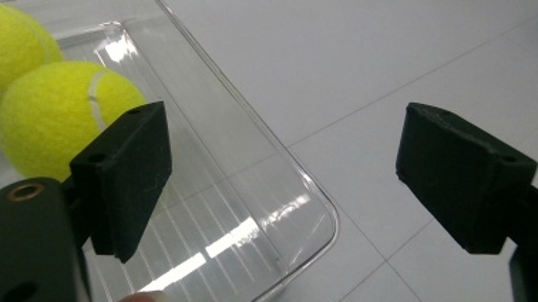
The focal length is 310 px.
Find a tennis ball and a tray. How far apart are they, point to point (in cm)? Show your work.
Tennis ball: at (66, 100), depth: about 13.0 cm
Tray: at (242, 227), depth: about 17.4 cm
Gap across the image: about 9.6 cm
Depth gap = 17.4 - 13.0 = 4.4 cm
Total distance = sqrt(gap across the image^2 + depth gap^2) = sqrt(9.6^2 + 4.4^2) = 10.6 cm
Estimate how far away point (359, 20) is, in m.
0.319
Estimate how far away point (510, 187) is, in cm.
7.1
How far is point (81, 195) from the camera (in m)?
0.073
